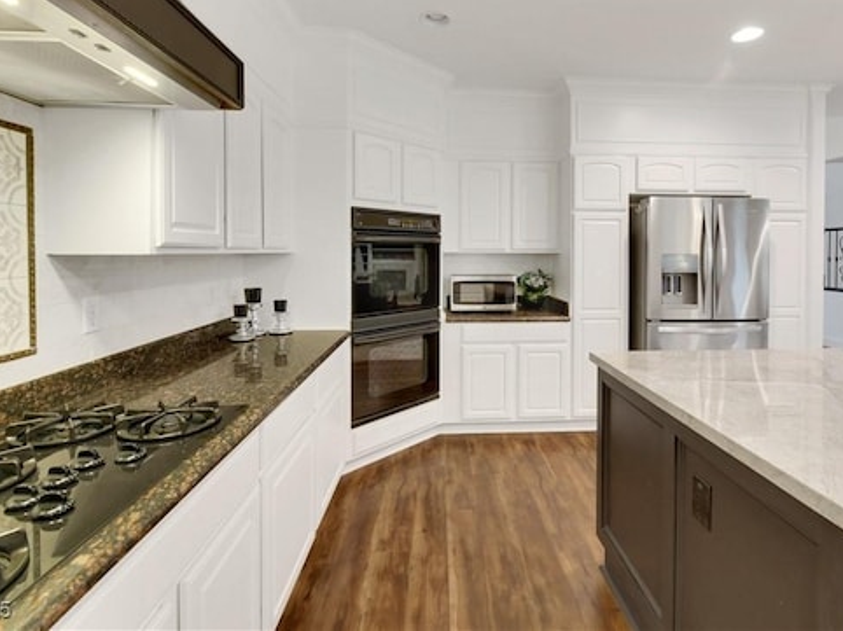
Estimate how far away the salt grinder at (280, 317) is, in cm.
284.8
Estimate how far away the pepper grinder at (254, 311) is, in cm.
268.8
